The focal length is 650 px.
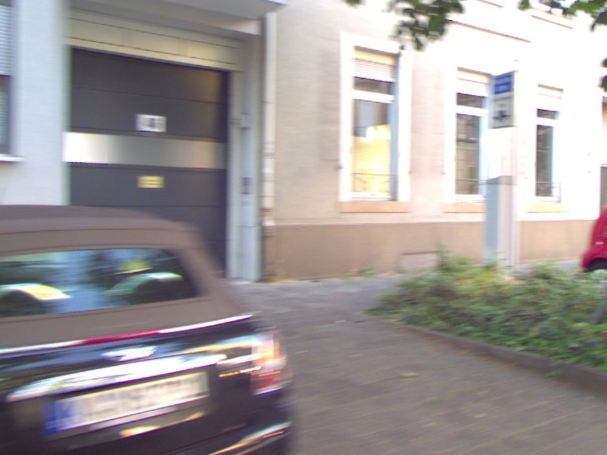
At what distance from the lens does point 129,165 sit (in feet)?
30.3

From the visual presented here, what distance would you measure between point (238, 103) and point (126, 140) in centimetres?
176

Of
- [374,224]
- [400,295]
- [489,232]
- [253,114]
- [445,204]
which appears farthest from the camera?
[445,204]

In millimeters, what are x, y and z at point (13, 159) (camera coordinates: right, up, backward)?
(-3257, 744, -7779)

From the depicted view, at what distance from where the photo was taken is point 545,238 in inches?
519

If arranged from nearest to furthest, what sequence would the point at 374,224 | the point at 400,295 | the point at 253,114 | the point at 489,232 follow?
the point at 400,295 → the point at 489,232 → the point at 253,114 → the point at 374,224

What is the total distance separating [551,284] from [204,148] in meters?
5.50

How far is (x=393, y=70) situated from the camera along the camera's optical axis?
11.0 metres

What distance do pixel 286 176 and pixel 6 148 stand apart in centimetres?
371

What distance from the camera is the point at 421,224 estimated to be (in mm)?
11241

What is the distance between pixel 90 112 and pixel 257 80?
7.51 ft

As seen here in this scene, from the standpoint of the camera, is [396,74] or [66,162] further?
[396,74]

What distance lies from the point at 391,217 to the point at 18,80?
5.88 m

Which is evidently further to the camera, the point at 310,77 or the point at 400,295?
the point at 310,77

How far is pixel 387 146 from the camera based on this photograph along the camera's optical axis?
37.4 ft

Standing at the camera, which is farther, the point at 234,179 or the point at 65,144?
the point at 234,179

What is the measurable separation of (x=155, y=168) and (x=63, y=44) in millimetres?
2012

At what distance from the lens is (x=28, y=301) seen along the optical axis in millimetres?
4182

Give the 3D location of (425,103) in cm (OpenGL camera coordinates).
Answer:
(218, 213, -1128)

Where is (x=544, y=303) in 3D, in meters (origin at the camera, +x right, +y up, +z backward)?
(2.63, -0.80, -6.84)

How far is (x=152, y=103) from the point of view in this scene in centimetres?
931

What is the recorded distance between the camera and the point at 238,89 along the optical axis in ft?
32.6

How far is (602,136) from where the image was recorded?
1537 centimetres
